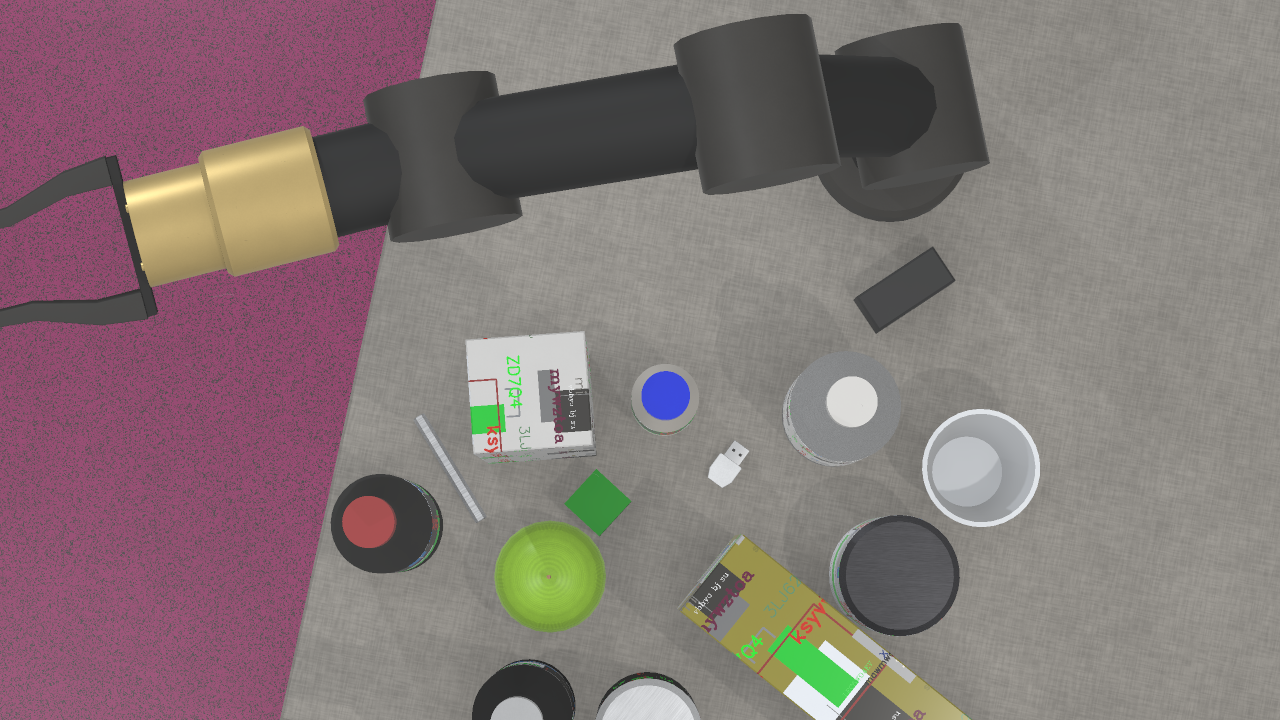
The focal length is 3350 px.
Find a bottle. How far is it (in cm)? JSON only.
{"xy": [841, 409], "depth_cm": 197.4}
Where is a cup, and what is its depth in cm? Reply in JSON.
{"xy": [981, 468], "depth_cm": 215.4}
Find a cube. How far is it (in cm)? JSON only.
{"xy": [597, 502], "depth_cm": 212.6}
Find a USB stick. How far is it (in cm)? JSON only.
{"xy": [727, 465], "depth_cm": 215.1}
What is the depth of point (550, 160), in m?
1.866
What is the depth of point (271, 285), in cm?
282.1
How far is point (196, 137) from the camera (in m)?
2.828
